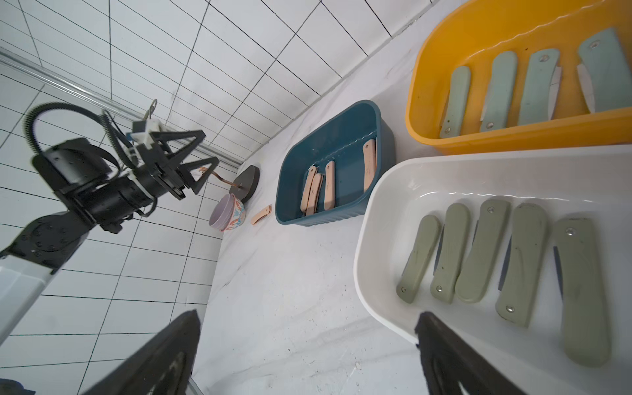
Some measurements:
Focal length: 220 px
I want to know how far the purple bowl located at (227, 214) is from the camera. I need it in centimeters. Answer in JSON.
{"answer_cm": 66.9}

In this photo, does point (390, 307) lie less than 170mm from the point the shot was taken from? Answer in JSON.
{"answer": false}

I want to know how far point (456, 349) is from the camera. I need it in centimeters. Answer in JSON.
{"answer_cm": 7.1}

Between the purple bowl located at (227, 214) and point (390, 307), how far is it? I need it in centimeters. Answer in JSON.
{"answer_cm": 54.3}

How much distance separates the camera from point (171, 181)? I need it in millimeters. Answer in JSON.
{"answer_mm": 367}

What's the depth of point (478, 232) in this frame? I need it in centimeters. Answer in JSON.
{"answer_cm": 22.4}

